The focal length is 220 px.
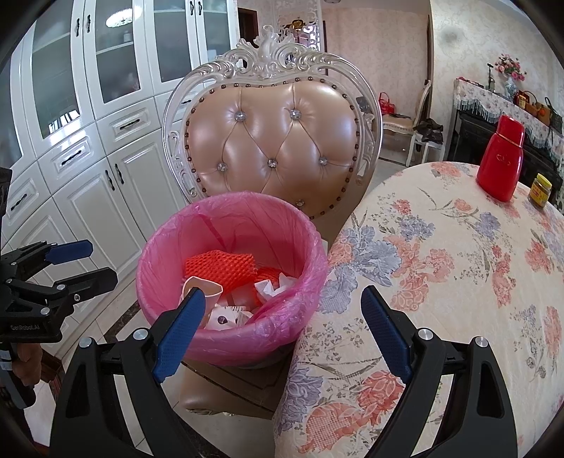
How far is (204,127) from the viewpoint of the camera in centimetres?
44.6

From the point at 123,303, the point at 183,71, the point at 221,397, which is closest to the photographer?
the point at 221,397

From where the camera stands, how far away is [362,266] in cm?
26.9

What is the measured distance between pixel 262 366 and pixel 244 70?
631 mm

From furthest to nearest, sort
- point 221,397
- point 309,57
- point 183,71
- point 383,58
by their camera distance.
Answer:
point 383,58, point 183,71, point 309,57, point 221,397

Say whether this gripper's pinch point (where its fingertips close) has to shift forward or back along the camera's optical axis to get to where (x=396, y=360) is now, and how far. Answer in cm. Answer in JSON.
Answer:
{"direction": "back", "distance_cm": 6.5}

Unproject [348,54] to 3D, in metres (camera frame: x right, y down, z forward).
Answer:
(1.151, -3.156, 2.747)

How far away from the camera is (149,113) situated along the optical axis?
936 mm

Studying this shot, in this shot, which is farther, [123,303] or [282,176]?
[123,303]

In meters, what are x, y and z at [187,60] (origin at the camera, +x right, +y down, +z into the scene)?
(-0.609, -1.095, 0.956)

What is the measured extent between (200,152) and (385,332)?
525mm

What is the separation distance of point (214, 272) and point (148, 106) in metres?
1.181

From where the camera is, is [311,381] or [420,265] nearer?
[311,381]

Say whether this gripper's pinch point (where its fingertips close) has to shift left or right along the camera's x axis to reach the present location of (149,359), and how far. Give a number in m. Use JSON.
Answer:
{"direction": "left", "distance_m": 0.049}

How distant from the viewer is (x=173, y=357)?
0.069 meters

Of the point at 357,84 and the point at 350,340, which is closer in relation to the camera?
the point at 350,340

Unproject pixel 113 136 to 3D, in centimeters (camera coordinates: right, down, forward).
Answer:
(-90.2, -50.9, 80.3)

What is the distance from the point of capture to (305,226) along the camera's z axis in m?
0.271

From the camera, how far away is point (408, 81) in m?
2.500

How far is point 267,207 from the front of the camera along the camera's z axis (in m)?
0.333

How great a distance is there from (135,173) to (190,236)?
1028 millimetres

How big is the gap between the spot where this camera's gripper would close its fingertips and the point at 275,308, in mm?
72

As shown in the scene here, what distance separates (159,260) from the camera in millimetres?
280

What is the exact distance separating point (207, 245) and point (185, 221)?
0.070 meters

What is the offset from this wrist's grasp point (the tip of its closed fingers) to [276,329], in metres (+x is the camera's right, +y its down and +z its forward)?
(-0.008, 0.050, 0.052)

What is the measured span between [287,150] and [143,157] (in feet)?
3.361

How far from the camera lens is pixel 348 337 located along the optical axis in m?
0.200
